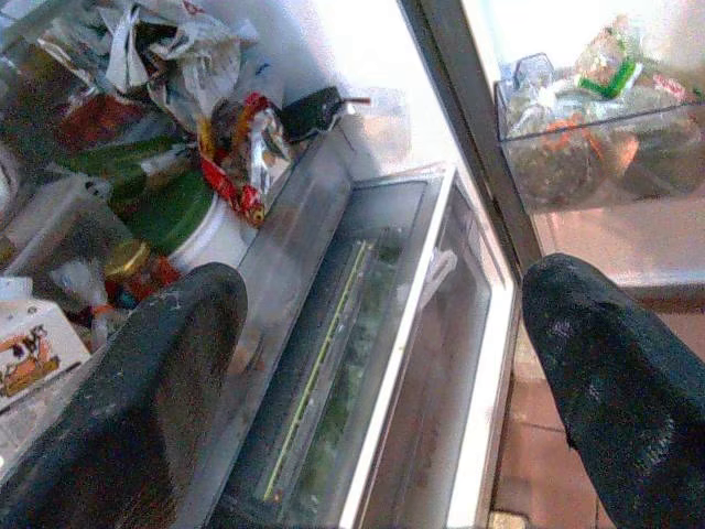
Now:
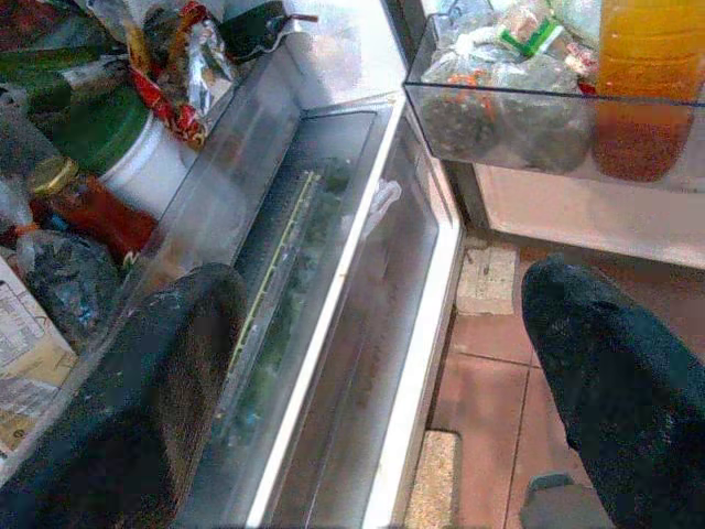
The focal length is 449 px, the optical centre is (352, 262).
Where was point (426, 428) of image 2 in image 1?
[491, 509]
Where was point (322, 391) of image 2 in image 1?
[383, 472]
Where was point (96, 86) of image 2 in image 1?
[168, 173]
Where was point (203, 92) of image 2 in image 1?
[263, 172]
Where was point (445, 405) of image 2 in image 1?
[509, 483]
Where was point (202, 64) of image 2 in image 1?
[263, 148]
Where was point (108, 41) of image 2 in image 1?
[179, 132]
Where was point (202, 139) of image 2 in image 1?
[261, 216]
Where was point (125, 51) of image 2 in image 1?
[194, 140]
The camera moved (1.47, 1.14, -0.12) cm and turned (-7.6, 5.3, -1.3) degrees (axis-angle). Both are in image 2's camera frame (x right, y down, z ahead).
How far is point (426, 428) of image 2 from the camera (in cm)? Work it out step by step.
Same point in image 1: (491, 509)
Lens distortion: small
With the camera's turn undone = (491, 509) rotated by (7.6, -5.3, 1.3) degrees = (435, 434)
Disparity in x = 435 - 426 = 9 px, too small to triangulate
Estimated depth ≈ 69.6 cm
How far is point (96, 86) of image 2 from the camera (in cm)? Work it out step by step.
Same point in image 1: (168, 173)
Lens distortion: small
With the camera's turn undone = (168, 173) rotated by (7.6, -5.3, 1.3) degrees = (112, 98)
Disparity in x = 112 - 96 = 16 px
Pixels from centre = 112 - 352 = -240 px
Depth = (focal length × move right - pixels from centre × move ahead) / disparity = (449 × 1.47 - (-240) × (-0.12)) / 16 = (660.03 - 28.8) / 16 = 631.23 / 16 = 39.5 cm
